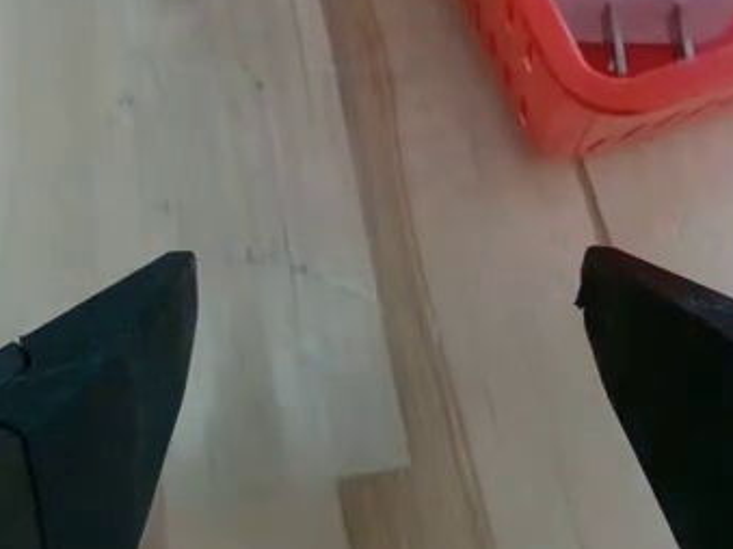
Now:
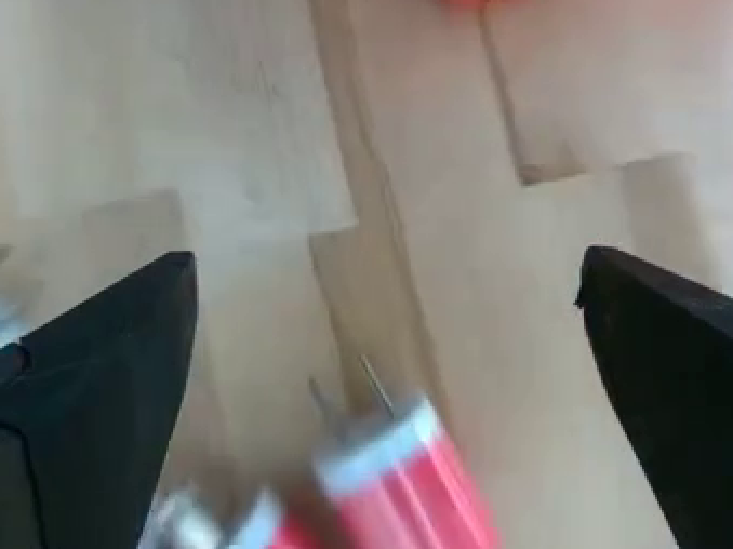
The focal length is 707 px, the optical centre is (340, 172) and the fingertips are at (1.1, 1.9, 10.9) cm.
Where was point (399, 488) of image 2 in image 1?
out of view
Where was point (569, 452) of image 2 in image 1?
out of view
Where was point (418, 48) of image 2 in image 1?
[496, 212]
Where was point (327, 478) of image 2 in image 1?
out of view
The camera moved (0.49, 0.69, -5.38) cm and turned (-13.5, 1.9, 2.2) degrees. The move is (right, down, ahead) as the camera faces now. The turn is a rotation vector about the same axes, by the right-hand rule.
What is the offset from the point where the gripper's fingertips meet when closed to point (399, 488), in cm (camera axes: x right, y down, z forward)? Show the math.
Match in image 1: out of view, so can't triangulate
Estimated depth ~ 14.7 cm
Right of the camera = (x - centre x) * depth / focal length = (399 - 340) * 14.7 / 707 = 1.2 cm
Down from the camera = (y - centre y) * depth / focal length = (488 - 172) * 14.7 / 707 = 6.6 cm
Offset = (right, down, depth) - fingertips = (1.2, 6.6, 14.7) - (1.1, 1.9, 10.9) = (0.1, 4.7, 3.8) cm
Between the fingers? no
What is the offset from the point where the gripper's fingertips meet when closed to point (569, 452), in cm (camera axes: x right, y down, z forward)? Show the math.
Match in image 1: out of view, so can't triangulate
Estimated depth ~ 17.7 cm
Right of the camera = (x - centre x) * depth / focal length = (569 - 340) * 17.7 / 707 = 5.7 cm
Down from the camera = (y - centre y) * depth / focal length = (452 - 172) * 17.7 / 707 = 7.0 cm
Offset = (right, down, depth) - fingertips = (5.7, 7.0, 17.7) - (1.1, 1.9, 10.9) = (4.6, 5.1, 6.8) cm
Between the fingers? no
